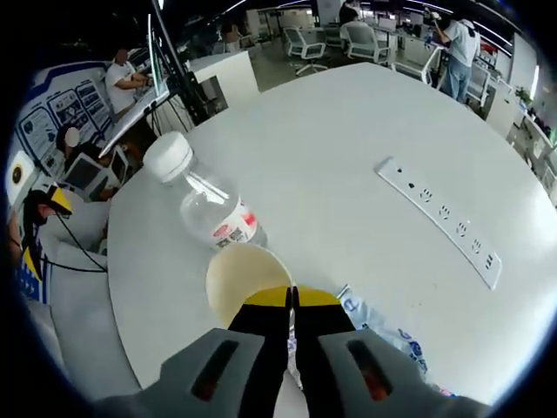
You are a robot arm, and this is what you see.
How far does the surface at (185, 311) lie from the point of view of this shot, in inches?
7.6 in
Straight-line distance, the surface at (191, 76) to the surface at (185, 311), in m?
0.648 m
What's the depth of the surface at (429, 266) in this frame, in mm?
175 mm
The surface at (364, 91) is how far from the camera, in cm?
44.0 cm
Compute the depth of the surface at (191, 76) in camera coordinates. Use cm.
43.9 cm
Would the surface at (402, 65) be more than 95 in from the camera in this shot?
no
